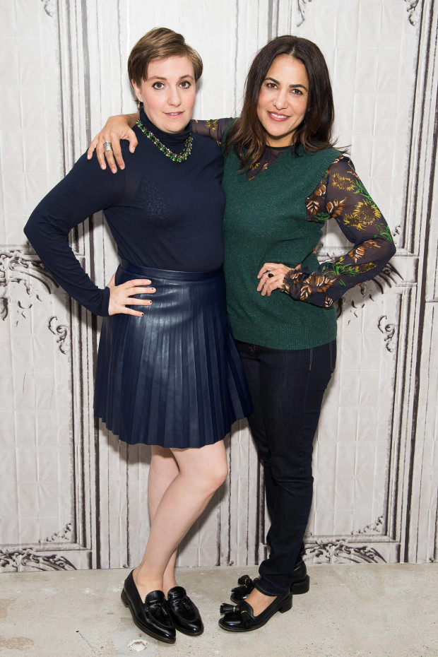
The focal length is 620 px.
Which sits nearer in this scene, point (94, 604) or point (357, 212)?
point (357, 212)

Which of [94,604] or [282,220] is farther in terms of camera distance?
[94,604]

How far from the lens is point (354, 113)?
2.16 meters

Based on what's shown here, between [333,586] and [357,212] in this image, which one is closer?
[357,212]

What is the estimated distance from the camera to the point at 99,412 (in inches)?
80.0

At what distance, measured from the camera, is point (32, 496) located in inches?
93.6

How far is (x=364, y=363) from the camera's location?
2.37 metres

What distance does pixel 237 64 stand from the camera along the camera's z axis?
209 cm

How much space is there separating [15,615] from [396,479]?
1.49 m

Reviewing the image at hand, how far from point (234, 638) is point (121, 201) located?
146 cm

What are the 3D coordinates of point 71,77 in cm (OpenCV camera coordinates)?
(-49, -83, 206)

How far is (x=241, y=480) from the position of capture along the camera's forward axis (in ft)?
7.96

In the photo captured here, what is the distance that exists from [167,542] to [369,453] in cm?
89

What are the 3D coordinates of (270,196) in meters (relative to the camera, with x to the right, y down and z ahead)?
(0.15, -0.39, 1.85)

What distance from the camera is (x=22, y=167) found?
2.12 m

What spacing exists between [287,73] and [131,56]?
0.45m

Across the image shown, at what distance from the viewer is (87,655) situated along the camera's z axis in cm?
197

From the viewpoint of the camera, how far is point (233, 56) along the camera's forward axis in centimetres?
209

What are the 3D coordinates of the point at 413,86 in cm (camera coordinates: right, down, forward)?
(67, -83, 215)

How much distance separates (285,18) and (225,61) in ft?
0.80

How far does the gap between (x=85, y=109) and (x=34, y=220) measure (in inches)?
21.3
